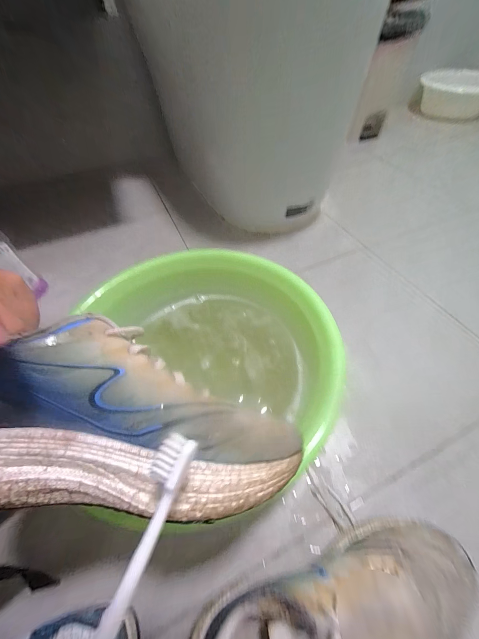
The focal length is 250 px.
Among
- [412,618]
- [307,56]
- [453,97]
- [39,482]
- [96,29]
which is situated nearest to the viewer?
[39,482]

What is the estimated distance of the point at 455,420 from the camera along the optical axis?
35.2cm

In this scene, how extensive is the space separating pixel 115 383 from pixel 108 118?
0.939 metres

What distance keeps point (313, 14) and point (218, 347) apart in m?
0.508

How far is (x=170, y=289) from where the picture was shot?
1.415 ft

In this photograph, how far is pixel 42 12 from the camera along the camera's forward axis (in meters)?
0.526

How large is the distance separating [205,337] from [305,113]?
0.582 metres

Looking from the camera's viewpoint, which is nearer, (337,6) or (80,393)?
(80,393)

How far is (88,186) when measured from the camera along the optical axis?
2.959 ft

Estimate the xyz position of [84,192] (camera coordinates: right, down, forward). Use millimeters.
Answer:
(-551, -446, 917)

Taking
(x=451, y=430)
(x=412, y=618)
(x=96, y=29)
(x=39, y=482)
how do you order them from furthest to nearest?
(x=96, y=29), (x=451, y=430), (x=412, y=618), (x=39, y=482)

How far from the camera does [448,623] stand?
191 mm

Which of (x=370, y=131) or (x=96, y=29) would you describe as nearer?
(x=96, y=29)

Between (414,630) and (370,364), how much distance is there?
308mm

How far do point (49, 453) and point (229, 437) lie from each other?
102mm

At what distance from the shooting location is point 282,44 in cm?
44.1

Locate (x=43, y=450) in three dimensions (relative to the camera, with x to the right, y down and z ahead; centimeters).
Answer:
(-11.0, 7.4, 13.8)

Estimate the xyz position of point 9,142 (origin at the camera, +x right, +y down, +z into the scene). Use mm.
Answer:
(-685, -523, 783)

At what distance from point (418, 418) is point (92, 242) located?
82.2cm

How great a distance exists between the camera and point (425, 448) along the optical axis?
0.331 m

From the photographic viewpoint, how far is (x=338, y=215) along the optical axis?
68.7 cm

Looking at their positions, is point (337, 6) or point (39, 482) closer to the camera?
point (39, 482)

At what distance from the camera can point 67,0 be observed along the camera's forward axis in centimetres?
49.7
